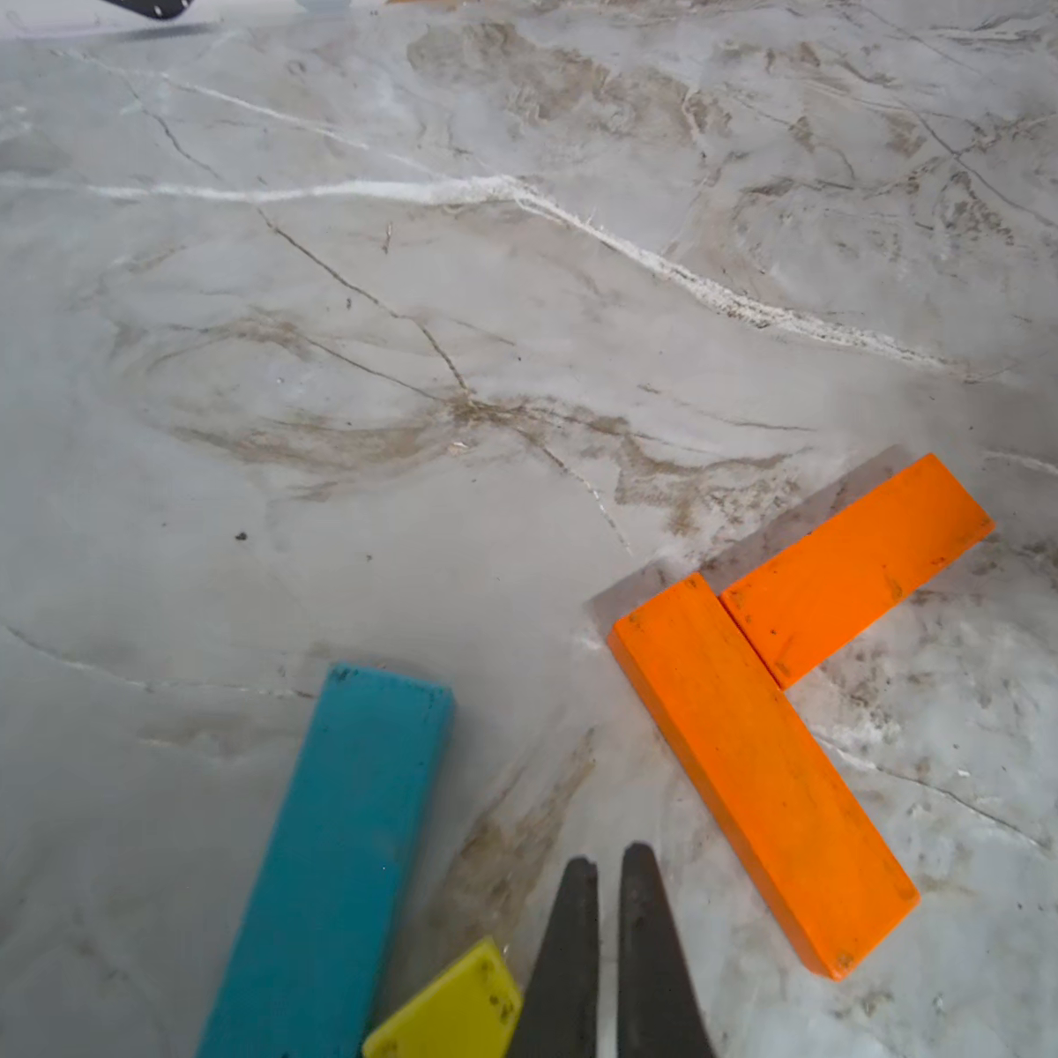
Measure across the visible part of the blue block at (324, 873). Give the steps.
Physical size ≈ 2.9 cm
Opposite edges: (267, 854), (399, 898)
Apparent size = √((399 − 267)² + (898 − 854)²) = 139 px
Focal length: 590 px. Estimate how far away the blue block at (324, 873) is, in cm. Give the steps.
Distance from the camera = focal length × physical size / apparent size = 590 × 2.9 / 139 = 12.3 cm
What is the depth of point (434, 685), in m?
0.140
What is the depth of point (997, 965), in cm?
14.5
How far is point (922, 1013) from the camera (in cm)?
13.9
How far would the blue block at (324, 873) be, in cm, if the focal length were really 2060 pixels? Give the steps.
Distance from the camera = focal length × physical size / apparent size = 2060 × 2.9 / 139 = 43.0 cm
